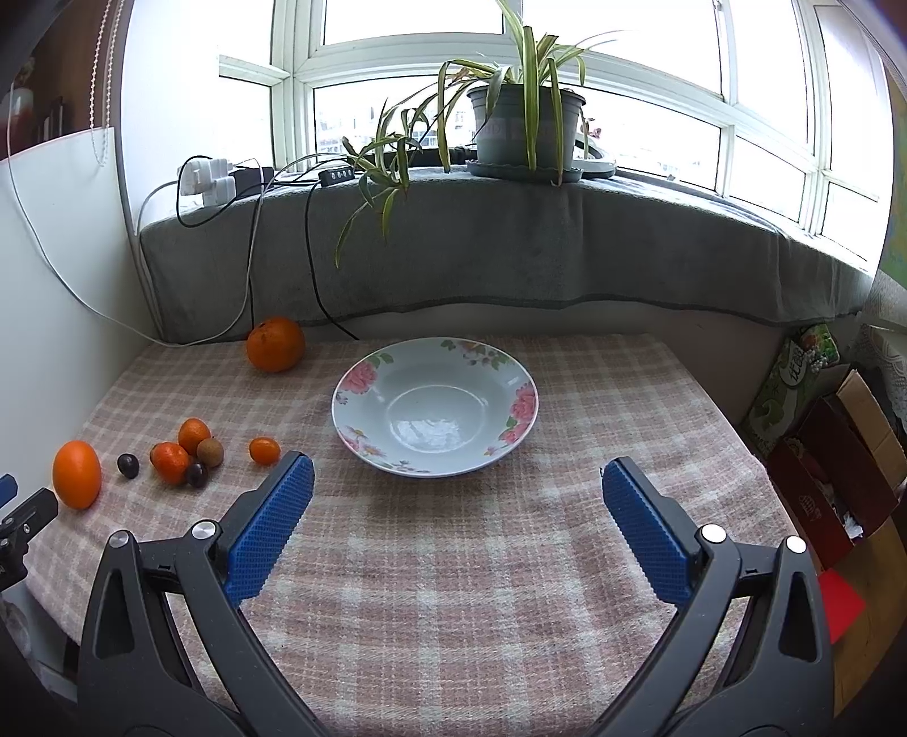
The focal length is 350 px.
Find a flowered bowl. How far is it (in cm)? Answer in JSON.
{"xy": [429, 407], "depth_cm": 32.9}
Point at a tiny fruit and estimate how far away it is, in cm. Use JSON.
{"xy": [262, 449], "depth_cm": 26.5}
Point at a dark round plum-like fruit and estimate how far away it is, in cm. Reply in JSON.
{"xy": [196, 474], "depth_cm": 23.4}
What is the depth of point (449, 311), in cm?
44.6
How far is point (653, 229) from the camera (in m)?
0.378
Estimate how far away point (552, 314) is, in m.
0.449
